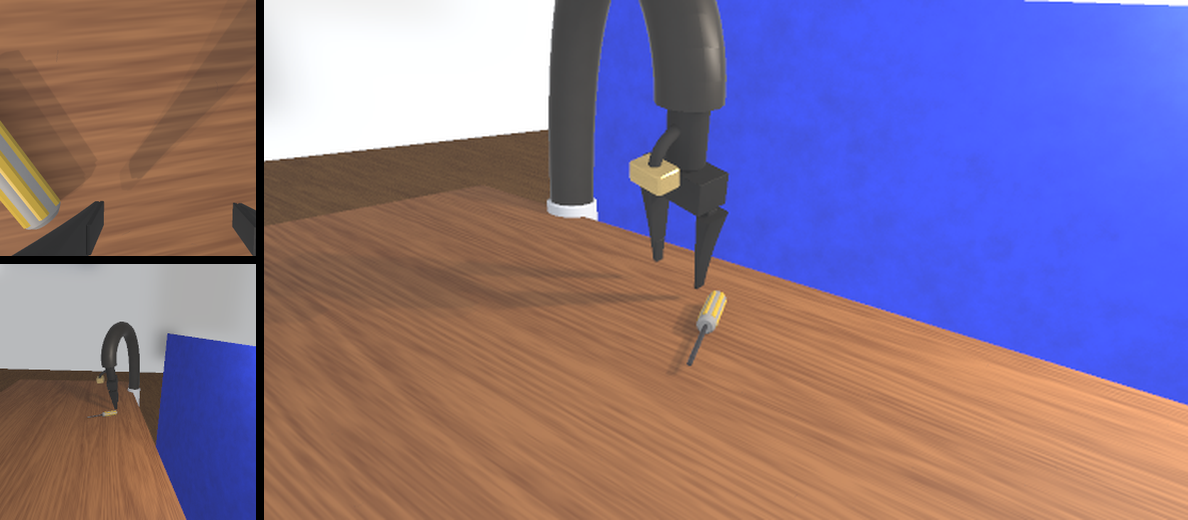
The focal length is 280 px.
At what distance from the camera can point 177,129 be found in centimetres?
17.5

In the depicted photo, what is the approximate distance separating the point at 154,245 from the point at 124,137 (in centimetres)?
7.9

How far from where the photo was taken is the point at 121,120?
0.557 ft

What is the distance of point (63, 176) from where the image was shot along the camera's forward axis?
6.85 inches

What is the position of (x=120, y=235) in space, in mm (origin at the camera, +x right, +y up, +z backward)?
(-5, -71, -187)

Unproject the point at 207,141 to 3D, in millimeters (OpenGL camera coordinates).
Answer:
(51, -8, -178)

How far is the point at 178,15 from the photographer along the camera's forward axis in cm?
15.9

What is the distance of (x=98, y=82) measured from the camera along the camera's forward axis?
0.16 m

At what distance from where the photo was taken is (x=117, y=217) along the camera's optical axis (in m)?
0.18

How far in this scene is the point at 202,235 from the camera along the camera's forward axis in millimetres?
194

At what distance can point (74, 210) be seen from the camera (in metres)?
0.18

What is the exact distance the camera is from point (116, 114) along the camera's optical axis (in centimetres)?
16.9

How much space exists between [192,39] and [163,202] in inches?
4.09

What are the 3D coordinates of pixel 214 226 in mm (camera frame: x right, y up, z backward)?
(60, -69, -193)
